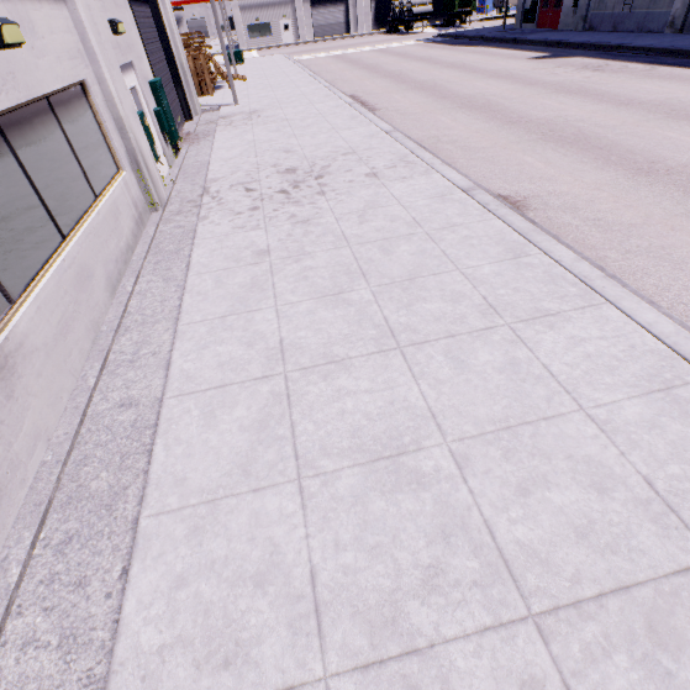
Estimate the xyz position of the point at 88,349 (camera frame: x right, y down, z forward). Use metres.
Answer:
(-3.14, 0.05, 4.83)

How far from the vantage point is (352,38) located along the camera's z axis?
4800 centimetres

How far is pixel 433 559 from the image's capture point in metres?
2.71

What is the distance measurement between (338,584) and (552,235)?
19.2 feet

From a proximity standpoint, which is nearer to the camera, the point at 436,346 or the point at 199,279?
the point at 436,346

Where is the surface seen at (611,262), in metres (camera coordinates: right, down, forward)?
(3.79, -1.19, 5.58)

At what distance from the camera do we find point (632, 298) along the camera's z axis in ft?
14.8

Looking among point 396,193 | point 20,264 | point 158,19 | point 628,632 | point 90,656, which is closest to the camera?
point 628,632

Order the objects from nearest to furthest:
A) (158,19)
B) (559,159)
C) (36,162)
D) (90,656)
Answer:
(90,656), (36,162), (559,159), (158,19)

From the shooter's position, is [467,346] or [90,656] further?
[467,346]

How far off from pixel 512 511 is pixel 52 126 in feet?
23.0

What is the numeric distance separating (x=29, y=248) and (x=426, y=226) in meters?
5.32

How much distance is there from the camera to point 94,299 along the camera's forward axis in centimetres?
520

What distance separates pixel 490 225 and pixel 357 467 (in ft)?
15.4

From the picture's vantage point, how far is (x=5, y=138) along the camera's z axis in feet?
13.6

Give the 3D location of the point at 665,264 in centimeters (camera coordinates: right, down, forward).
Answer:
(442, -112, 541)

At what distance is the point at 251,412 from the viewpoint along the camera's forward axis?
3.80 metres

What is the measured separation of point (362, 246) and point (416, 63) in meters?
24.5

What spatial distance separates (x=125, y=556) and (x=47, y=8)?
729cm

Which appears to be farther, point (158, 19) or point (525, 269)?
point (158, 19)

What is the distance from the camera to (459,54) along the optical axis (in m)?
25.3

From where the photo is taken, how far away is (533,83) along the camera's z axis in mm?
15773

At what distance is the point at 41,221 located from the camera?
4568mm
